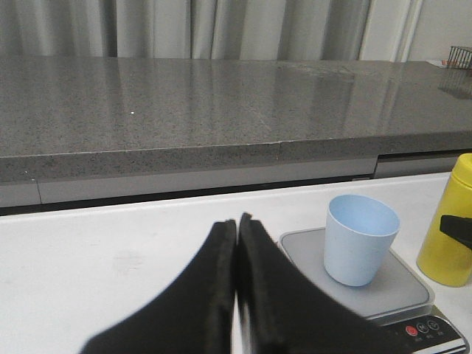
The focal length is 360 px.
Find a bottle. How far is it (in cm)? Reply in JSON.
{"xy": [445, 257], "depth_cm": 45.0}
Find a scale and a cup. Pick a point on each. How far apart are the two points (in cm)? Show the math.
Scale: at (397, 299), depth ≈ 39.2 cm
Cup: at (363, 225), depth ≈ 41.1 cm
Offset across the image ≈ 8.1 cm
Depth offset = 41.1 − 39.2 = 1.9 cm
Distance = √(offset across the image² + depth offset²) = √(8.1² + 1.9²) = 8.3 cm
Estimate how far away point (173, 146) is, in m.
0.550
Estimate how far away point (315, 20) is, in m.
1.188
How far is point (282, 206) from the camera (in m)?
0.599
